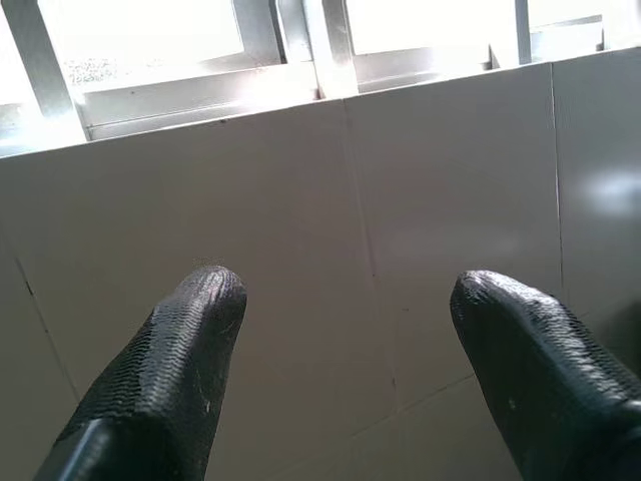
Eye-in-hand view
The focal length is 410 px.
(1) Checking: how far is the surface at (203,257) from my camera right now?
Solution: 0.229 m
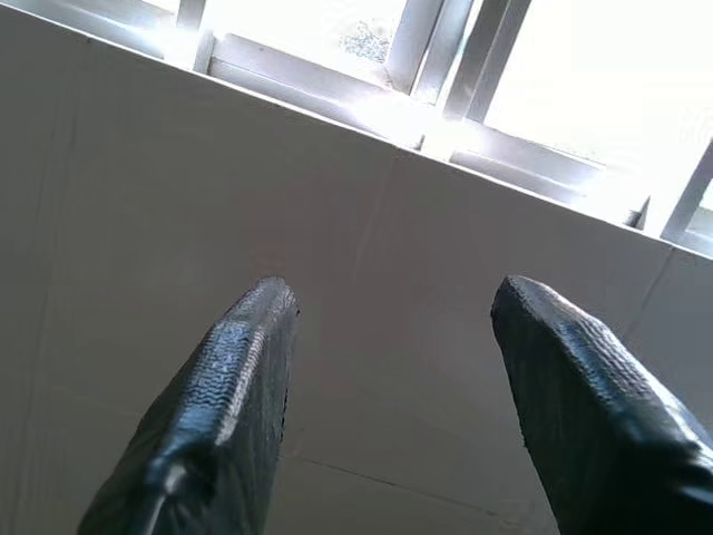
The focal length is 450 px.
(2) Checking: how far is the surface at (324,190) from my camera right now?
Solution: 0.273 m
